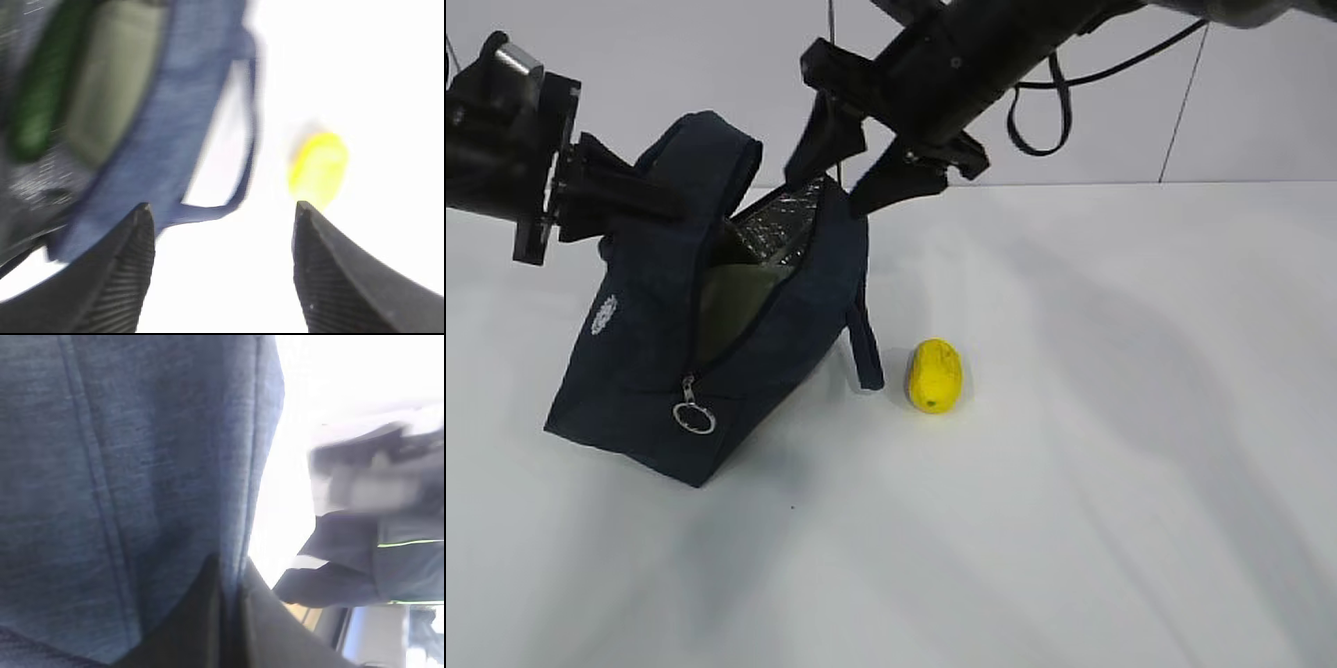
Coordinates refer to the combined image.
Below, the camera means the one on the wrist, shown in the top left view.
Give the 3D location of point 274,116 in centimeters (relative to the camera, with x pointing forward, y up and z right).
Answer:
(33.6, 3.7, 5.0)

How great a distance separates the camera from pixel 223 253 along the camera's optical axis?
1.248ft

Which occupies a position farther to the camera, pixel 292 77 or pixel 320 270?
pixel 292 77

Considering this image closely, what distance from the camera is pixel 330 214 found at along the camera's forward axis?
0.304m

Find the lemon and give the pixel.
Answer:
(318, 170)

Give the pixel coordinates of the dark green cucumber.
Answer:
(42,96)

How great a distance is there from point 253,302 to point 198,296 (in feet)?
0.260

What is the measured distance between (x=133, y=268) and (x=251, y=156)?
267 mm

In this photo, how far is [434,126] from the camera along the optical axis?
9.99 inches

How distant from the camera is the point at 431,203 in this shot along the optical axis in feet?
0.835

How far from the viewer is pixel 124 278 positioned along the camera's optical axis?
0.289ft

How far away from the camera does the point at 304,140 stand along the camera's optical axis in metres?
0.317

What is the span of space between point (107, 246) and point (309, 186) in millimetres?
252

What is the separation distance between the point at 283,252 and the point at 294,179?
0.073m

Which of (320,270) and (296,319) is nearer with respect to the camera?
(320,270)

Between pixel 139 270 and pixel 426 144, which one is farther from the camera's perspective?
pixel 426 144

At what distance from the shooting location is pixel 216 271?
388mm

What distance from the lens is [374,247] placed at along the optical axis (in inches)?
11.04

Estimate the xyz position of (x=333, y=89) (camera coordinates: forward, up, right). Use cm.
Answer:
(30.2, 5.7, 9.8)
